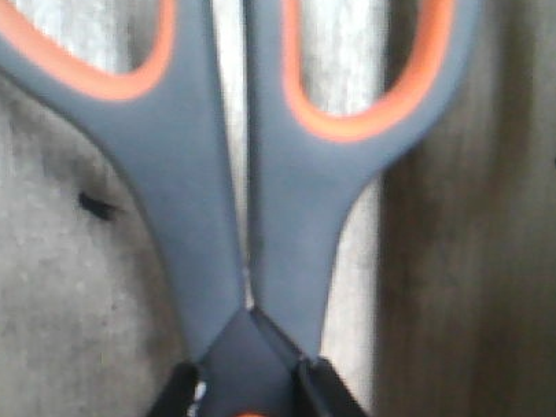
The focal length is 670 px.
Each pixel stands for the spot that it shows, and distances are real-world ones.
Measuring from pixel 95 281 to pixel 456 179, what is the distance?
0.10m

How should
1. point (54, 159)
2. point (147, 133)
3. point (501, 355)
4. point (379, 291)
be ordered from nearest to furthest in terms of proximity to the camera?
point (147, 133) < point (54, 159) < point (379, 291) < point (501, 355)

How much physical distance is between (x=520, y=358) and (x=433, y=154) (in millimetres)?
74

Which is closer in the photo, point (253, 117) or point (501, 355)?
point (253, 117)

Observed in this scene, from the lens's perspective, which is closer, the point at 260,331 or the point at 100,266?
the point at 260,331

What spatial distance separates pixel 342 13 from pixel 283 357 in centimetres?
9.2

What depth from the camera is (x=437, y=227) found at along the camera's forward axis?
18.7 cm

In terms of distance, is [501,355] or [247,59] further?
[501,355]

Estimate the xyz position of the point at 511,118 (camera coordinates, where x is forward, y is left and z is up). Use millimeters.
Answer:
(196, -66, 25)

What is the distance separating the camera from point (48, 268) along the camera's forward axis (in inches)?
5.57

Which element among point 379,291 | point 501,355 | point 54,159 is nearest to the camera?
point 54,159

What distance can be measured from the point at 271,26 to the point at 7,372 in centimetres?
9.2

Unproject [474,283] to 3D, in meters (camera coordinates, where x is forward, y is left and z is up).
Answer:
(0.196, -0.057, -0.022)

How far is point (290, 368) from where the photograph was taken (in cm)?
11.2

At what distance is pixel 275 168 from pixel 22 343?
0.07 m

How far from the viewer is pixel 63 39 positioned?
0.14 metres

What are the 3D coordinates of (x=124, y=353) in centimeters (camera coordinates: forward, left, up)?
(14.9, 3.5, -3.3)

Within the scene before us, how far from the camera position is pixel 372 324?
0.18m

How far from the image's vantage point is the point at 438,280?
0.623ft

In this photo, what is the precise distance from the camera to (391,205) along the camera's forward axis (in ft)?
0.59

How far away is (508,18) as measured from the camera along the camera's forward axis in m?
0.19

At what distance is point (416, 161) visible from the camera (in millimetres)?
181

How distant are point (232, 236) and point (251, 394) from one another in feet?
0.09
